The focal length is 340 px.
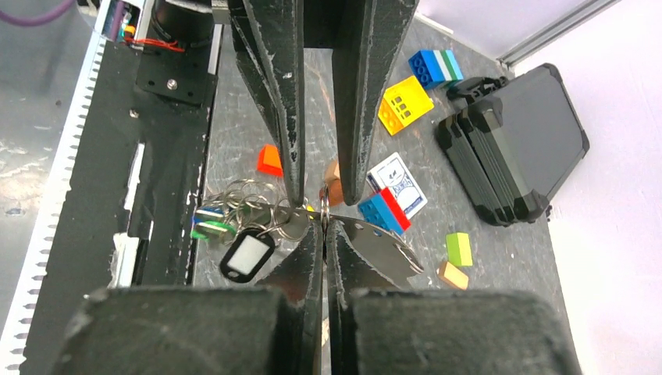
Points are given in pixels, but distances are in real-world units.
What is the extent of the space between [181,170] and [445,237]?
40.0 cm

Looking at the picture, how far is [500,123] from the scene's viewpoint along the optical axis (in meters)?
0.515

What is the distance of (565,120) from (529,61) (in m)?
0.267

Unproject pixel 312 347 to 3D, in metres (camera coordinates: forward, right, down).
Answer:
(0.056, -0.003, 0.026)

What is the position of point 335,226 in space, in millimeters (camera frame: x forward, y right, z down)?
(135, 2, 15)

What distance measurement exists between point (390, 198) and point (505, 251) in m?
0.299

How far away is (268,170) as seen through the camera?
40.6 cm

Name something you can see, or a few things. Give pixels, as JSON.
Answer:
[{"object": "thin grey metal keyring", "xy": [323, 211]}, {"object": "keys", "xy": [235, 226]}]

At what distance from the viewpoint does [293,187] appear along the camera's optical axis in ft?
0.424

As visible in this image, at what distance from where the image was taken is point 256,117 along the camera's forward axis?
0.427 metres

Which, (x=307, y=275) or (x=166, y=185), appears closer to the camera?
(x=307, y=275)

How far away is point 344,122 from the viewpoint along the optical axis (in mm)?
140

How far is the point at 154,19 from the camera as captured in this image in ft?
1.241

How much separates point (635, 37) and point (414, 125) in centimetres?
50.2

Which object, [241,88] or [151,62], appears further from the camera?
[241,88]

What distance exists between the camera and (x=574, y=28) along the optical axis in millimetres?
759

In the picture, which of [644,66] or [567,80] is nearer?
[644,66]

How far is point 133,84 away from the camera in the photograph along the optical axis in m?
0.358
